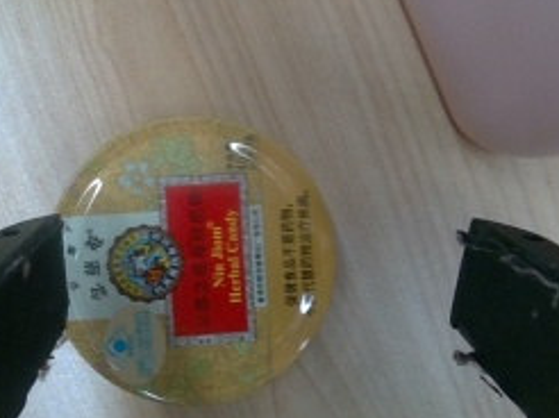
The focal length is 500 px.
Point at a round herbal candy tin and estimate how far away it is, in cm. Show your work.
Pixel: (198, 237)
Endpoints: (187, 120), (212, 400)
Apparent size = sqrt((212 - 187)^2 + (400 - 120)^2) = 281 px
Real size: about 6.8 cm
Distance = focal length * real size / apparent size = 500 * 6.8 / 281 = 12.1 cm
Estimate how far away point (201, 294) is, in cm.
11.9
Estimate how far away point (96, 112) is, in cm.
13.9
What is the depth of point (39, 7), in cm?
13.8
